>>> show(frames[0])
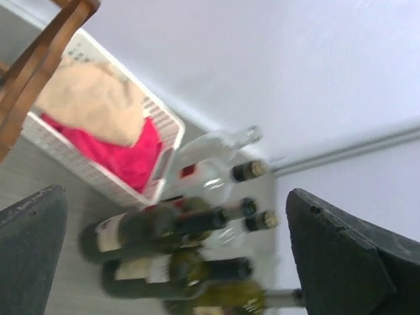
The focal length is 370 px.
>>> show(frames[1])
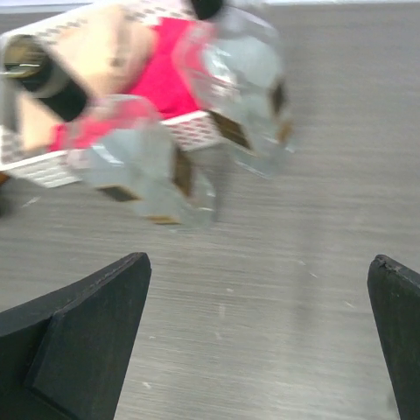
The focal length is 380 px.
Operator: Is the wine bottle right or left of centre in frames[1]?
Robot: Left.
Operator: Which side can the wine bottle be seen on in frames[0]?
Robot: Left.
